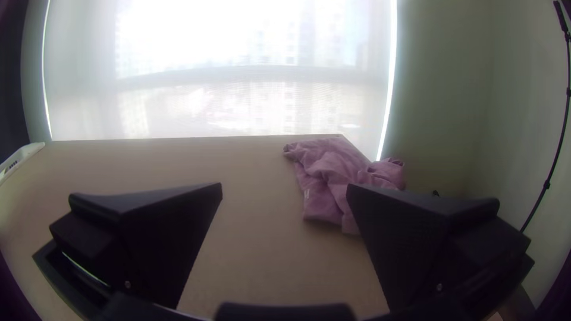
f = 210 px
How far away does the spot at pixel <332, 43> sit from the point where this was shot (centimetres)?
The spot at pixel <332, 43> sits 67.8 cm from the camera.
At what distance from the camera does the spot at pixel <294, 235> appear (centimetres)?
The range from the camera to the spot at pixel <294, 235> is 23.7 cm.
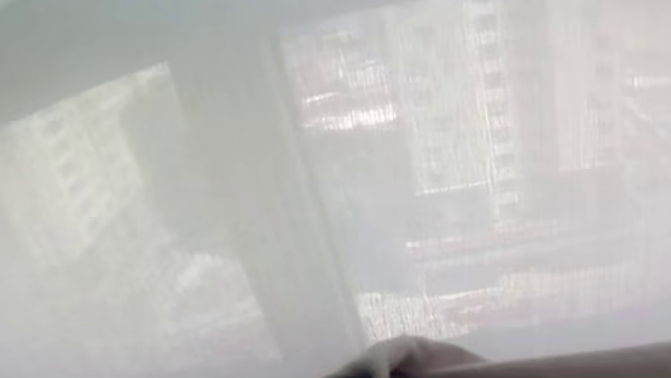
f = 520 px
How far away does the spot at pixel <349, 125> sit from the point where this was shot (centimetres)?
The spot at pixel <349, 125> sits 36.8 cm from the camera.
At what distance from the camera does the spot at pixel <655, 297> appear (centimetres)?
The range from the camera to the spot at pixel <655, 297> is 39.9 cm.
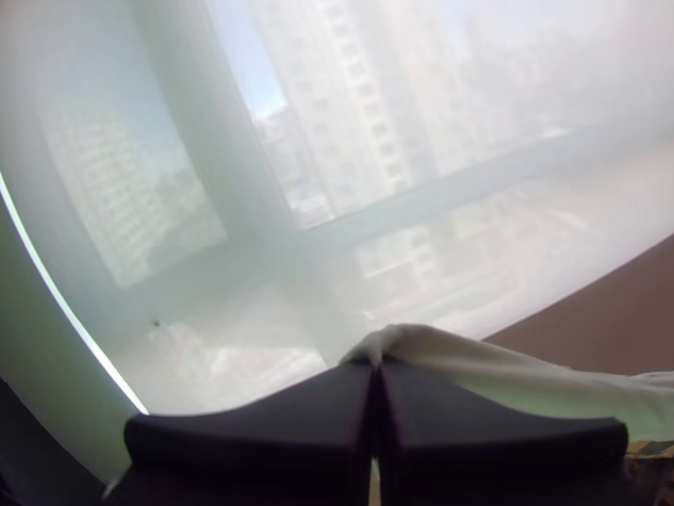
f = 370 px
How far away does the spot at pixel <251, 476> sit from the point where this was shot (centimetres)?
The spot at pixel <251, 476> sits 4.0 cm from the camera.
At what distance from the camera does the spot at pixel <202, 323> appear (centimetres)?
The range from the camera to the spot at pixel <202, 323> is 78.1 cm.
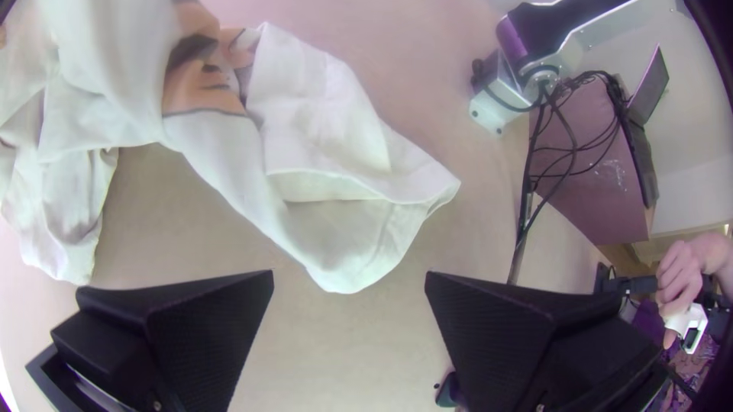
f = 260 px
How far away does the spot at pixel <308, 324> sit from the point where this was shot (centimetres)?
The spot at pixel <308, 324> sits 20.4 cm from the camera.
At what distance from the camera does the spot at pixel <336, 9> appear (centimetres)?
The range from the camera to the spot at pixel <336, 9> is 25.0 cm.
